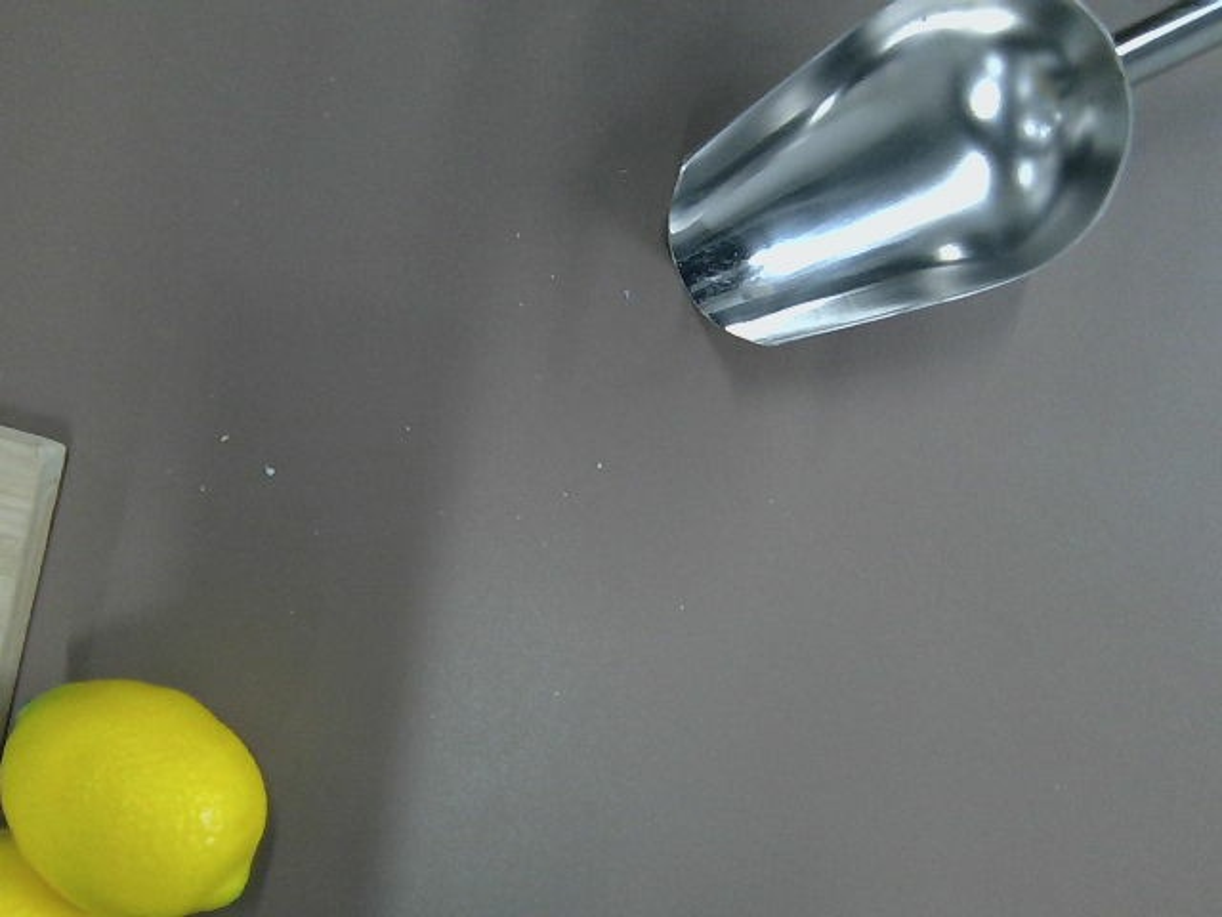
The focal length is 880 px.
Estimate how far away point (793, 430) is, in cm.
32.9
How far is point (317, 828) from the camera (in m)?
0.334
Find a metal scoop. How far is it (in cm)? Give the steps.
Location: (898, 172)
Edge pixels: (668, 216), (1130, 97)
Size in the image = √((1130 − 668)² + (216 − 97)²) = 477 px
Real size ≈ 15.0 cm
Distance = focal length × real size ÷ size in the image = 880 × 15.0 ÷ 477 = 27.7 cm
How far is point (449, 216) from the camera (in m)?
0.316
